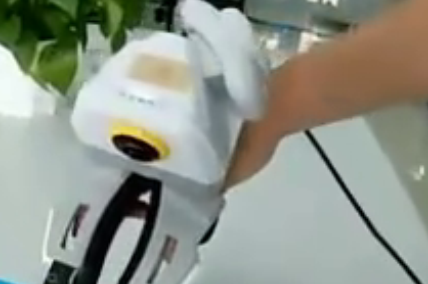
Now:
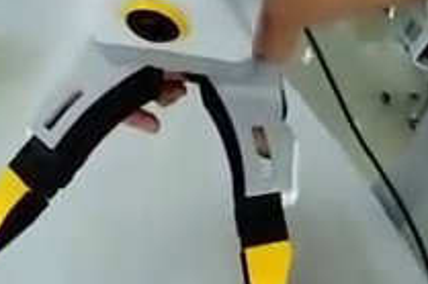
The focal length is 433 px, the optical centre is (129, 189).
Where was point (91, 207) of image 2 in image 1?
[218, 245]
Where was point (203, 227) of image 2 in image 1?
out of view
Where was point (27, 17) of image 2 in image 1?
hidden
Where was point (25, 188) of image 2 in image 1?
moved
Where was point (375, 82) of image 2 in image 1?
out of view
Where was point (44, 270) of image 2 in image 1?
out of view
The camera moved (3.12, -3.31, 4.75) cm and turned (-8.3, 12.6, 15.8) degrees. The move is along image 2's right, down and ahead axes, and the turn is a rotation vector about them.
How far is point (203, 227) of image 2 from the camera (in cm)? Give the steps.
Match in image 1: out of view, so can't triangulate
Depth by eye ≈ 34.1 cm
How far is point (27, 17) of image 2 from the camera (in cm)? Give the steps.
Match in image 1: hidden, so can't triangulate
Depth by eye ≈ 97.4 cm
